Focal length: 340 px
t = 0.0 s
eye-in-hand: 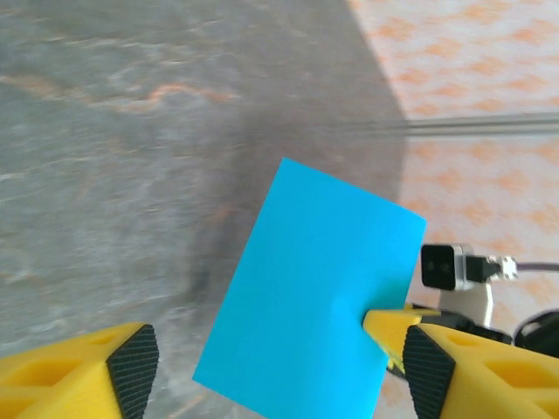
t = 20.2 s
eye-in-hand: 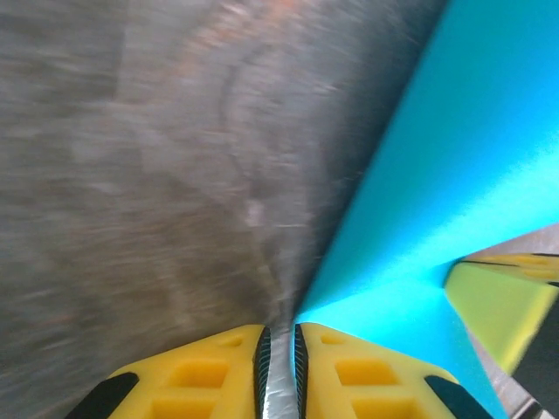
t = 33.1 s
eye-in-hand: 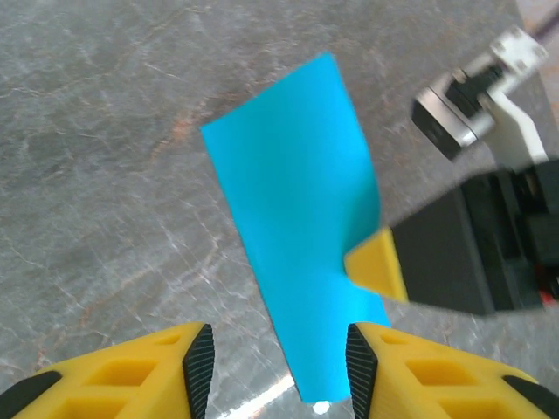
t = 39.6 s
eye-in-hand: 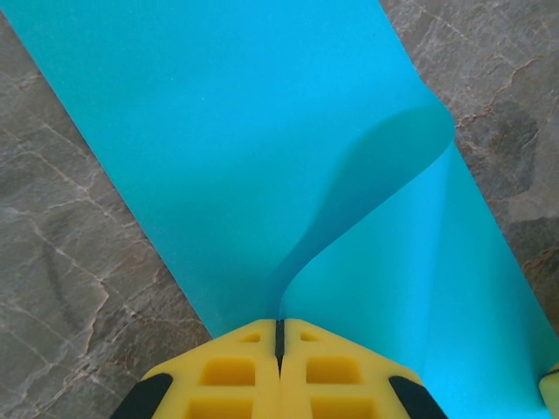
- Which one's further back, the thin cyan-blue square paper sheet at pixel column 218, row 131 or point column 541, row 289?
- point column 541, row 289
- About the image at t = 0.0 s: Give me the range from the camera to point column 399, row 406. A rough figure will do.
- 75 cm
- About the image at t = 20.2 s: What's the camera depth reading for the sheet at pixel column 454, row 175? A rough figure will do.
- 8 cm
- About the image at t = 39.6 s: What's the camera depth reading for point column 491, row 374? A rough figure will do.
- 11 cm
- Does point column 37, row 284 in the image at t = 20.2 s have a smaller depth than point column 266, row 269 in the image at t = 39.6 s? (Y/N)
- Y
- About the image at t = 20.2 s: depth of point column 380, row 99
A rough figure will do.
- 9 cm
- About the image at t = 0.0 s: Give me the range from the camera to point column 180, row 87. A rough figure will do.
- 26 cm
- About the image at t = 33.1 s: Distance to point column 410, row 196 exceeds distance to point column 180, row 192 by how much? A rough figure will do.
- 11 cm
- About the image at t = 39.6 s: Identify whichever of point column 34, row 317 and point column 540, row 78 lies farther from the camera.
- point column 540, row 78
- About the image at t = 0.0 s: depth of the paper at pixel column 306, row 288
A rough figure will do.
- 26 cm
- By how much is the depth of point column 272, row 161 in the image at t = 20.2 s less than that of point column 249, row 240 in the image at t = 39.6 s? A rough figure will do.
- 2 cm
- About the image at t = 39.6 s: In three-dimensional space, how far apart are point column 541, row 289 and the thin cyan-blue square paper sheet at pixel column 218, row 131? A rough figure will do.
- 12 cm
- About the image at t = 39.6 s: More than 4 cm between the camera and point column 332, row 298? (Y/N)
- Y
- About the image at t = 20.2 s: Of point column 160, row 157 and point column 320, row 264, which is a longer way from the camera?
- point column 320, row 264
